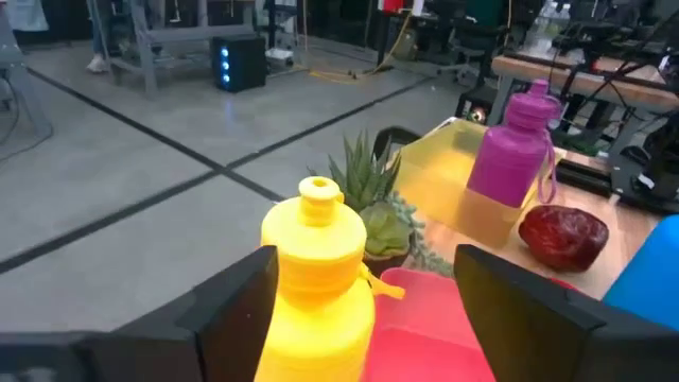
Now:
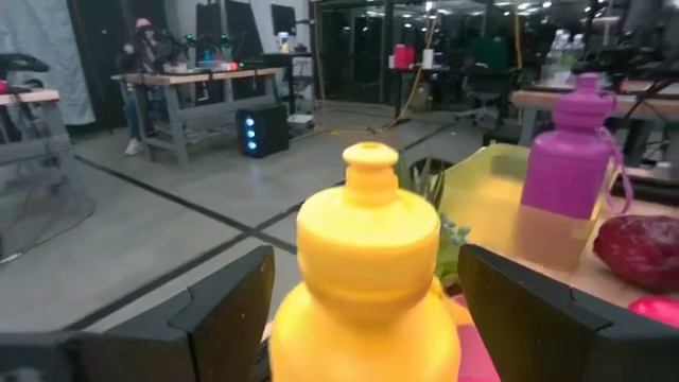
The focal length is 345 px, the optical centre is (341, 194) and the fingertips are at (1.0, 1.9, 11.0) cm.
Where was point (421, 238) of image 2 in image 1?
[350, 254]
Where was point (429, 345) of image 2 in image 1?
[351, 320]
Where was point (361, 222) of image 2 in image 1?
[308, 237]
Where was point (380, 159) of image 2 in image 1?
[326, 195]
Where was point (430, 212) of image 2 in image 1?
[362, 232]
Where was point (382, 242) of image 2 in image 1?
[322, 256]
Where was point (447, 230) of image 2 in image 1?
[395, 208]
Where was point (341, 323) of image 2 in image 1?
[289, 303]
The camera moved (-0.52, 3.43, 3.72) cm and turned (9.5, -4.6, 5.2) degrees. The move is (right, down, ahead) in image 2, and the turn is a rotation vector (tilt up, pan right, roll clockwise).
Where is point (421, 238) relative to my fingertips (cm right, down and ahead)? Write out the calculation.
In image 1: (350, 254)
Lens distortion: small
With the camera's turn undone = (350, 254) rotated by (-9.5, 4.6, -5.2) degrees = (387, 313)
Parallax in y = 313 - 238 = 75 px
Pixels from centre = 313 - 194 = 119 px
Depth = (focal length · move down - pixels from centre · move ahead) / parallax = (345 · 3.43 - 119 · 3.72) / 75 = (1183.35 - 442.68) / 75 = 740.67 / 75 = 9.9 cm
Right of the camera = (x - centre x) · depth / focal length = (421 - 341) · 9.9 / 345 = 2.3 cm
Down from the camera = (y - centre y) · depth / focal length = (238 - 194) · 9.9 / 345 = 1.3 cm
Offset = (right, down, depth) - fingertips = (2.3, 1.3, 9.9) - (1.0, 1.9, 11.0) = (1.3, -0.6, -1.1) cm
Between the fingers? yes
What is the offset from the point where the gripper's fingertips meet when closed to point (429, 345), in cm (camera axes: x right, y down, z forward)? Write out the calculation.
In image 1: (351, 320)
Lens distortion: small
With the camera's turn undone = (351, 320) rotated by (-9.5, 4.6, -5.2) degrees = (396, 388)
Parallax in y = 388 - 345 = 43 px
Pixels from centre = 388 - 194 = 194 px
Depth = (focal length · move down - pixels from centre · move ahead) / parallax = (345 · 3.43 - 194 · 3.72) / 43 = (1183.35 - 721.68) / 43 = 461.67 / 43 = 10.7 cm
Right of the camera = (x - centre x) · depth / focal length = (429 - 341) · 10.7 / 345 = 2.7 cm
Down from the camera = (y - centre y) · depth / focal length = (345 - 194) · 10.7 / 345 = 4.7 cm
Offset = (right, down, depth) - fingertips = (2.7, 4.7, 10.7) - (1.0, 1.9, 11.0) = (1.7, 2.8, -0.3) cm
Between the fingers? no
